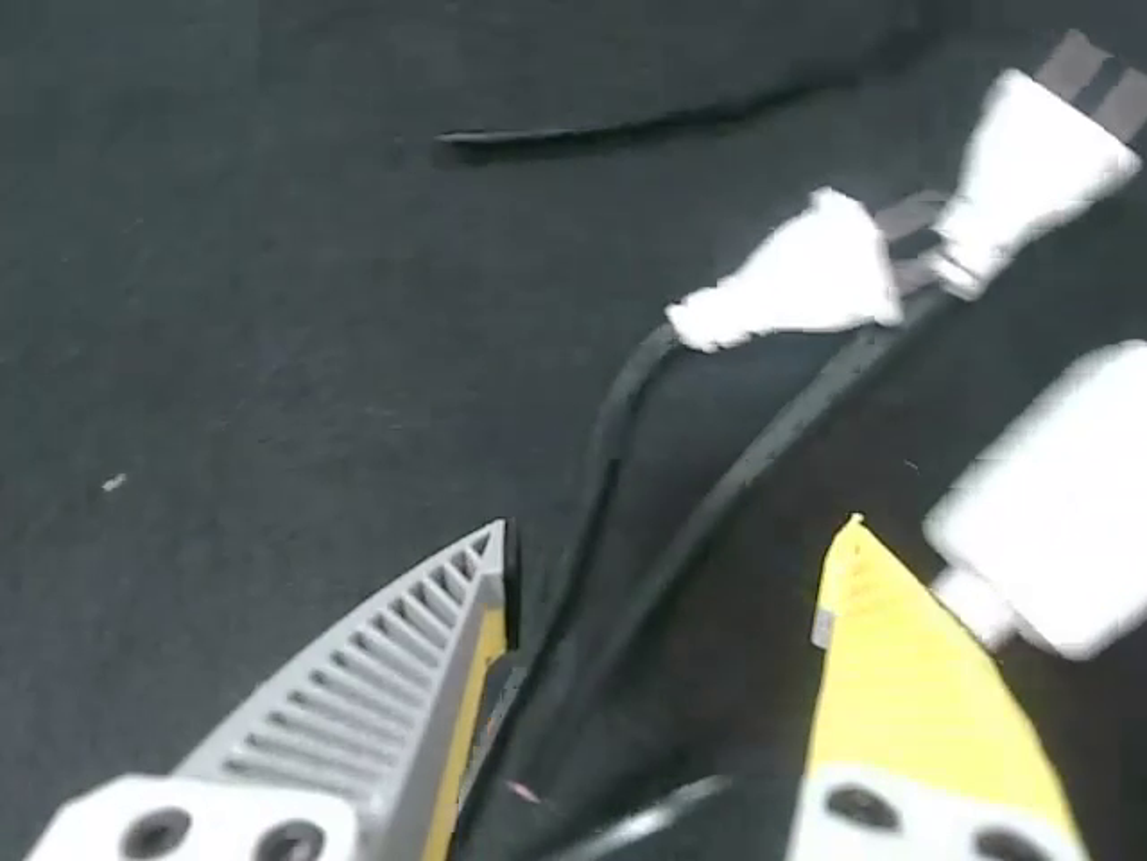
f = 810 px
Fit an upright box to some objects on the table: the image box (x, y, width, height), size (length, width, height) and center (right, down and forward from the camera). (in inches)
white power plug: [667, 188, 234, 164]; [1.5, 1.1, 0.8]; [1.6, -1.0, 6.3] in

